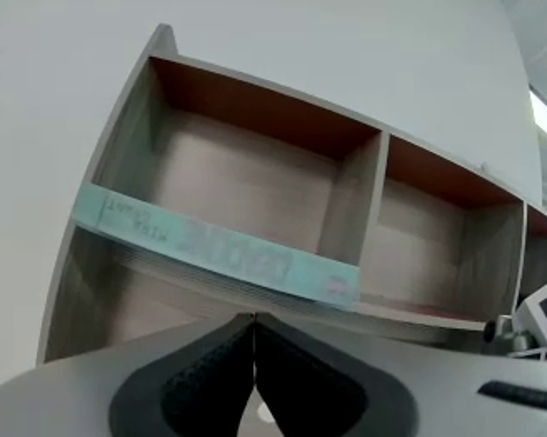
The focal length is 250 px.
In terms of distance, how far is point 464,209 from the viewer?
1.491 feet

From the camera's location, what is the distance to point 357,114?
278 millimetres

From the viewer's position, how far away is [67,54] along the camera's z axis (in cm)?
33.4

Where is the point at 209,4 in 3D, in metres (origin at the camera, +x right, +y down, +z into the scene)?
(-0.123, -0.433, 0.394)

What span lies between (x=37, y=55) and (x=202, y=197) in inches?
18.65

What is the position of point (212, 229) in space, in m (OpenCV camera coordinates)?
(-0.047, 0.009, 0.192)

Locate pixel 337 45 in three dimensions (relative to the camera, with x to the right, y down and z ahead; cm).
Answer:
(13.6, -34.5, 43.6)

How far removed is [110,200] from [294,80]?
369 millimetres

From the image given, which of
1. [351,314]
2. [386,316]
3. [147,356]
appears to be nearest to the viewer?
[147,356]

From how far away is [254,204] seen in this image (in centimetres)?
38.2

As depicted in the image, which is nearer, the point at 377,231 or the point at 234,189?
the point at 234,189

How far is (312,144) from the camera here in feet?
1.239

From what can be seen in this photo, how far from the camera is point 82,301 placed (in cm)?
26.3

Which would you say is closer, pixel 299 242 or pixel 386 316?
pixel 386 316

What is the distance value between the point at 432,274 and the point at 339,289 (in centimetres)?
33.9

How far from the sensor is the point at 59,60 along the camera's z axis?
331mm

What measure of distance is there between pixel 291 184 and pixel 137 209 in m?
0.255

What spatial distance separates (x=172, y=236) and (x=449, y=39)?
0.803m

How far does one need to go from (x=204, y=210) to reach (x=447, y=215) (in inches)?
17.81

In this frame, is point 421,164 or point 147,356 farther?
point 421,164

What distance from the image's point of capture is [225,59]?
391 mm

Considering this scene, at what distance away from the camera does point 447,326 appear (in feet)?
0.930

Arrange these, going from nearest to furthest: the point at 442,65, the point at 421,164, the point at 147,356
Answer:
the point at 147,356
the point at 421,164
the point at 442,65
